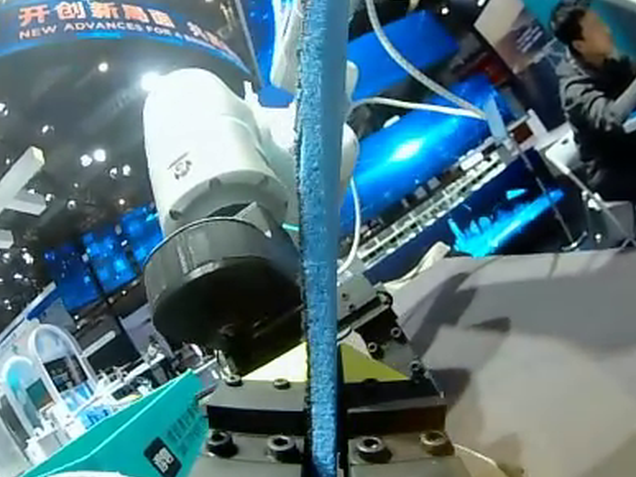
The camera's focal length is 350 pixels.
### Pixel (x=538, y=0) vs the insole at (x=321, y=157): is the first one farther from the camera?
Yes.

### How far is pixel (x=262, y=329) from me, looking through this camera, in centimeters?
17.6 centimeters.

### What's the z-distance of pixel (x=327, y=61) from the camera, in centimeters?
6.4 centimeters.

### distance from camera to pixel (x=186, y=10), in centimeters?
393.1 centimeters.

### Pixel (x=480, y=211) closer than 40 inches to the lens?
No.

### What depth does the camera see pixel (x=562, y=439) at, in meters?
0.153 meters.

